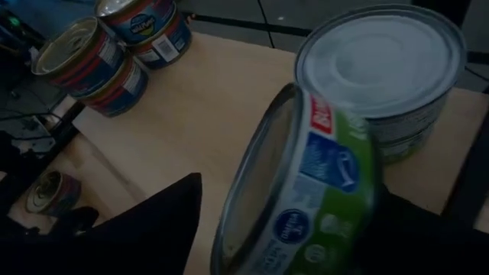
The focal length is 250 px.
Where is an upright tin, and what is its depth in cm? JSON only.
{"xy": [390, 69], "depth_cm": 13.4}
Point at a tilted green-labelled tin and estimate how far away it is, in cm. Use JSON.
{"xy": [321, 183], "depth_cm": 7.0}
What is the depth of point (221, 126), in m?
0.237
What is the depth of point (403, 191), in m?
0.156
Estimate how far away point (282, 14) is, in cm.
171.3
